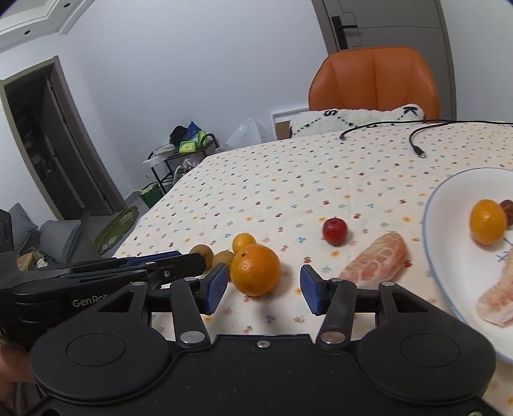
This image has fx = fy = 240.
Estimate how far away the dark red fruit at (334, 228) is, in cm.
22.2
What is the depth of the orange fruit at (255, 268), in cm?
19.8
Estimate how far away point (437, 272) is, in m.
0.115
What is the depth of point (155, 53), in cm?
149.8
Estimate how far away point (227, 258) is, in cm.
20.9
